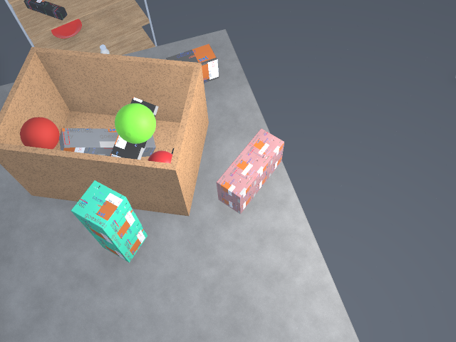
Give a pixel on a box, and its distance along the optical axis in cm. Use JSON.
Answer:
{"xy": [110, 220], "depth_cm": 79.2}

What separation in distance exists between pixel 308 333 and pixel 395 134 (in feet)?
4.836

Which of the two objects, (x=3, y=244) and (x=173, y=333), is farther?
(x=3, y=244)

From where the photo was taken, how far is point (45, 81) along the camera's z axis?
102.0 centimetres

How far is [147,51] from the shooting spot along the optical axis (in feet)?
4.095

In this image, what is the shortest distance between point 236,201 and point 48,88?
0.517m

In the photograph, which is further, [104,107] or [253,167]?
[104,107]

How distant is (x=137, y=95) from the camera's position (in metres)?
1.048

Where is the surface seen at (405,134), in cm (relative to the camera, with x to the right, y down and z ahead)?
(84.8, -17.5, 210.7)

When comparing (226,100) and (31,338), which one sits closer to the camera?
(31,338)

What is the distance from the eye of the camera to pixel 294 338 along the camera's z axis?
0.874 metres

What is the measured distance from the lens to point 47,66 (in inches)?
39.54

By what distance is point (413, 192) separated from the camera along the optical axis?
1961 millimetres

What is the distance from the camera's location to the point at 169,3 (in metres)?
2.586

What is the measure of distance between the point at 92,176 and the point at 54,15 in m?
1.408

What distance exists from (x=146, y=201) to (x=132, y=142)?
13.8 centimetres

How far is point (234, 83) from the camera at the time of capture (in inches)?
46.58

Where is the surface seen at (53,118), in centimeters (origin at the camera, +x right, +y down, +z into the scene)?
(-42.5, -12.8, 107.8)
